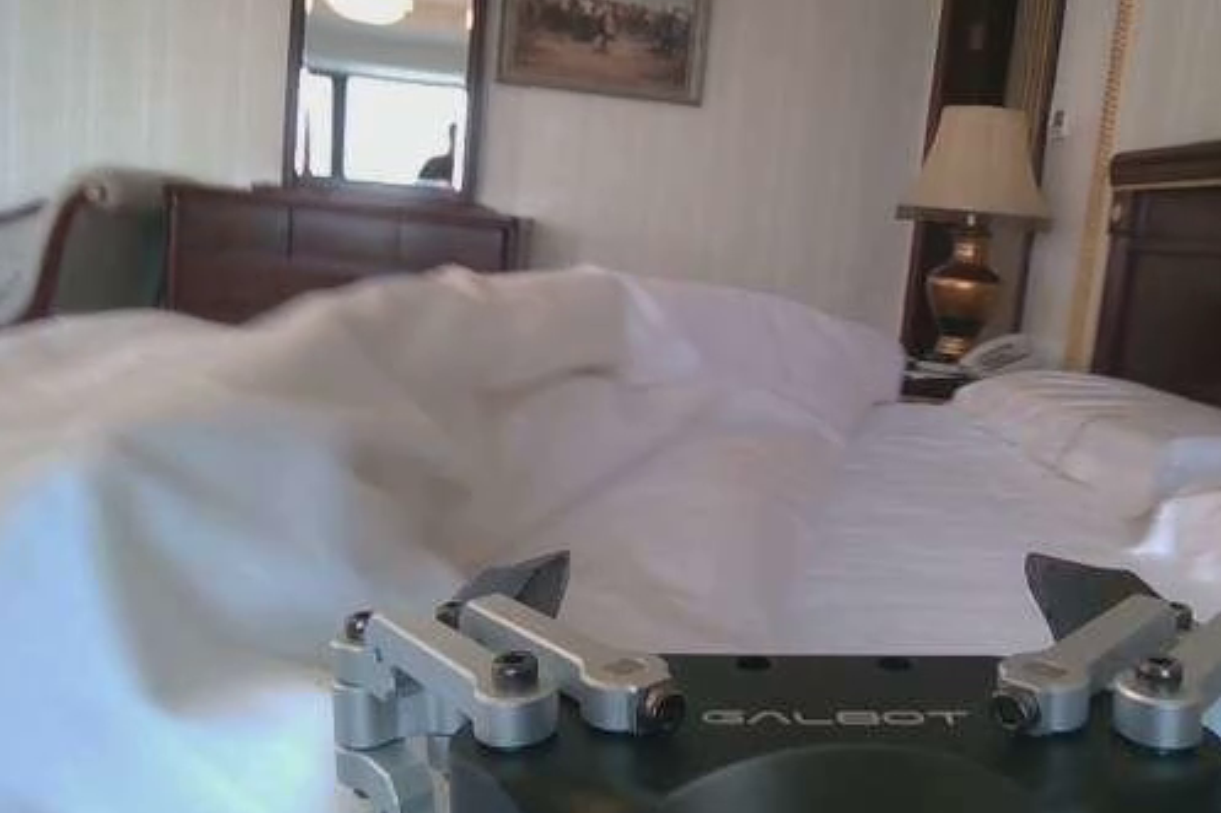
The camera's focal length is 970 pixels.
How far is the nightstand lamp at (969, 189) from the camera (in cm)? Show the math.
Actual span ≈ 55.4 cm
Endpoints: (950, 106), (994, 300)
Span in pixels = √((994 - 950)² + (300 - 106)²) = 199 px
Distance = focal length × actual span / span in pixels = 970 × 55.4 / 199 = 270.0 cm
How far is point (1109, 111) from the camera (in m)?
2.425
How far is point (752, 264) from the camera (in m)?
3.930
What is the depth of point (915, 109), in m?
3.928
